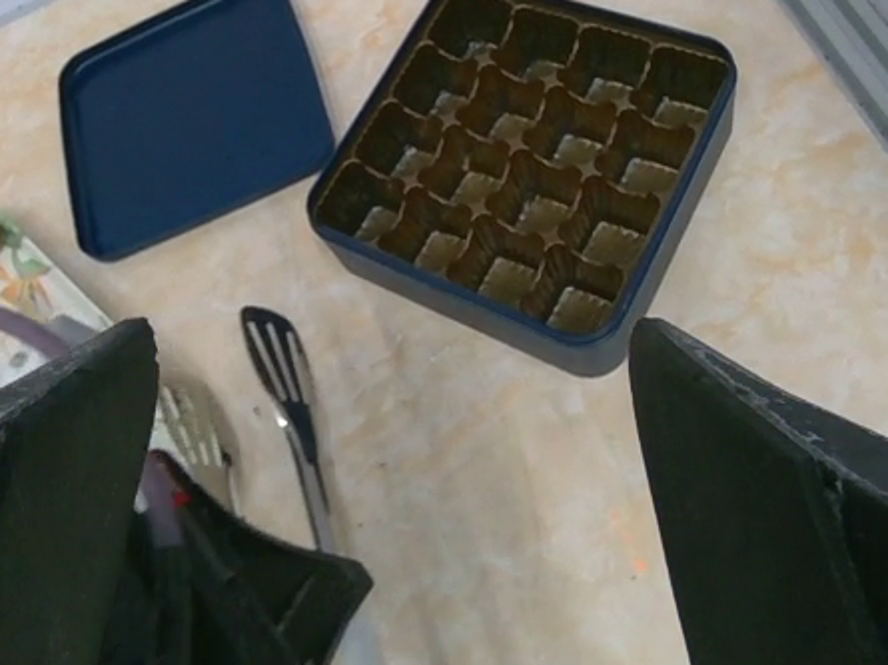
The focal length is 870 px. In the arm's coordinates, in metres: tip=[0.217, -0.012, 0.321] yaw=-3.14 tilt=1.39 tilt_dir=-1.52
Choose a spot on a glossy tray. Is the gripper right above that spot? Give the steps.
Glossy tray: at (523, 162)
Where the gripper would land: (587, 567)
Error right in the image: about -0.011 m
Error up in the image: about 0.203 m
Image right, in the arm's axes = (cos(yaw), sin(yaw)) = (cos(-3.14), sin(-3.14)) = (-1.000, -0.002)
Image up, in the arm's axes = (-sin(yaw), cos(yaw)) = (0.002, -1.000)
Move = error right * image right + error up * image up = -0.011 * (-1.000, -0.002) + 0.203 * (0.002, -1.000) = (0.011, -0.203) m
Target = tip + move = (0.217, -0.012) + (0.011, -0.203) = (0.228, -0.215) m
Length of the move = sqrt(0.011^2 + (-0.203)^2) = 0.203 m
Lined up (within 0.02 m)? 0.203 >= 0.02, so no
